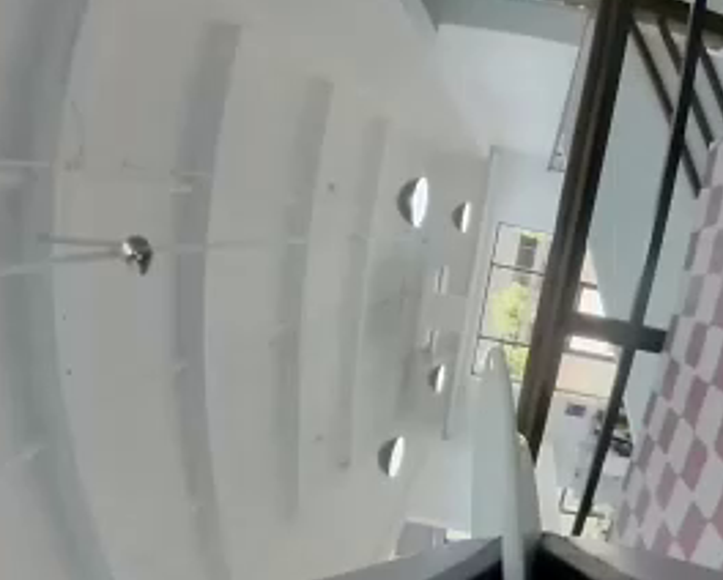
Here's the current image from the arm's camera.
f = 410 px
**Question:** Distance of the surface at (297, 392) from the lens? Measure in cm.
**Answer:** I'd estimate 503.1 cm.

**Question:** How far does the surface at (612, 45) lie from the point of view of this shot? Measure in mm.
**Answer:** 747 mm.

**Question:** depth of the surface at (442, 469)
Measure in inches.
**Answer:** 246.2 in, roughly.

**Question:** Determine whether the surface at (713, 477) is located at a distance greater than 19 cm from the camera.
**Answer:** Yes

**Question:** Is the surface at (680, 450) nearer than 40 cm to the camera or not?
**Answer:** No

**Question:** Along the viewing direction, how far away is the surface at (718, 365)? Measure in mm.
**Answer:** 463 mm.

